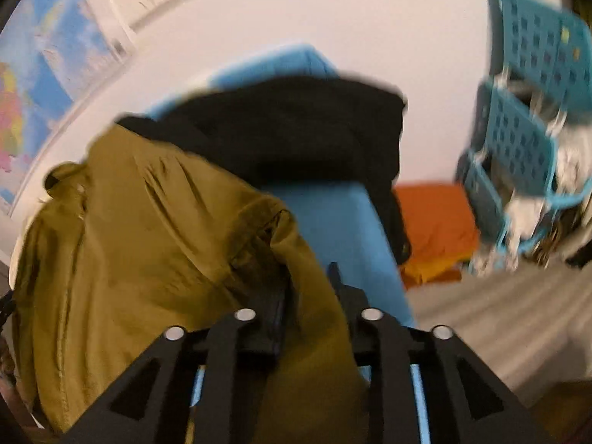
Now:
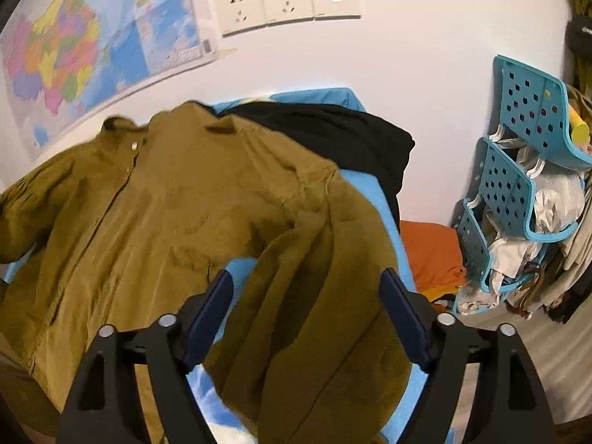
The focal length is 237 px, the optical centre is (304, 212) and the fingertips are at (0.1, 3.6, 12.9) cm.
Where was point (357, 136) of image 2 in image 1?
[329, 118]
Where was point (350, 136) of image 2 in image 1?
[319, 122]
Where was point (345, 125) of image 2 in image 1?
[310, 107]
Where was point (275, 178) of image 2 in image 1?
[213, 232]
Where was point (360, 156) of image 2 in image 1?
[336, 151]
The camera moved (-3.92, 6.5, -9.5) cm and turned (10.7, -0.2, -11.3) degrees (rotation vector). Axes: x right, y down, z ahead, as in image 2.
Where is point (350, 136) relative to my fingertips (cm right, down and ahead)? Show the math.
Same point in image 1: (319, 122)
Lens distortion: small
With the camera's turn undone = (319, 122) rotated by (-10.7, 0.2, 11.3) degrees = (331, 174)
Disparity in y = 174 - 136 = 38 px
Pixels from centre = 174 - 212 = -38 px
Depth = (focal length · move down - pixels from centre · move ahead) / disparity = (237 · 6.5 - (-38) · (-9.5)) / 38 = (1540.5 - 361) / 38 = 1179.5 / 38 = 31.0 cm
Right of the camera ≈ 6.4 cm
Down from the camera ≈ -10.6 cm
From the fingertips = (right, down, depth) - fingertips = (6.4, -10.6, 31.0) - (0.1, 3.6, 12.9) = (6.3, -14.2, 18.1) cm
Between the fingers? no
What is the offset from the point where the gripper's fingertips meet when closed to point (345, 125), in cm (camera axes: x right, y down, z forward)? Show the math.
Same point in image 1: (310, 107)
Lens distortion: small
With the camera's turn undone = (310, 107) rotated by (-10.7, 0.2, 11.3) degrees = (325, 159)
Disparity in y = 159 - 125 = 34 px
Pixels from centre = 159 - 212 = -53 px
Depth = (focal length · move down - pixels from centre · move ahead) / disparity = (237 · 6.5 - (-53) · (-9.5)) / 34 = (1540.5 - 503.5) / 34 = 1037 / 34 = 30.5 cm
Right of the camera ≈ 5.6 cm
Down from the camera ≈ -11.9 cm
From the fingertips = (right, down, depth) - fingertips = (5.6, -11.9, 30.5) - (0.1, 3.6, 12.9) = (5.5, -15.5, 17.6) cm
Between the fingers? no
